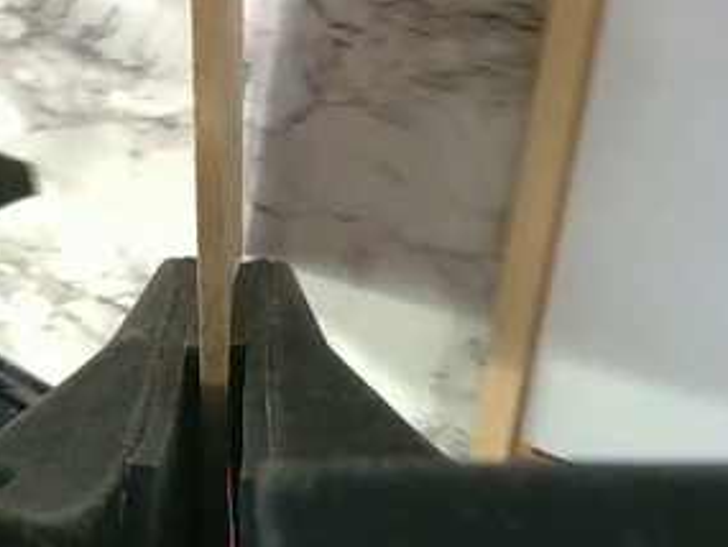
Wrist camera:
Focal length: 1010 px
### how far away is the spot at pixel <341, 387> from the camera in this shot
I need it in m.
About 0.095 meters.

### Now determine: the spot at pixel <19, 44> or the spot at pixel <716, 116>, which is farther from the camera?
The spot at pixel <19, 44> is further.

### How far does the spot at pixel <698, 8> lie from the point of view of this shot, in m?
About 0.323 meters.

